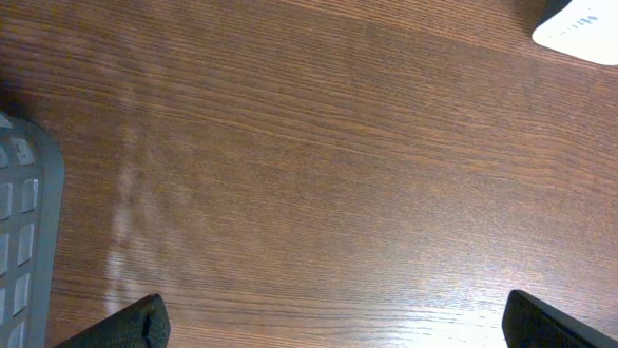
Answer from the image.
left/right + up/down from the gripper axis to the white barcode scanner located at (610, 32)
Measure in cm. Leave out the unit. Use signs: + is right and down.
[19.8, -6.7]
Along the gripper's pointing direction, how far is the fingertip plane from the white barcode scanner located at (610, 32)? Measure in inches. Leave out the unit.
8.0
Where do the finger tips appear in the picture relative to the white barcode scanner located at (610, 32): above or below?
below
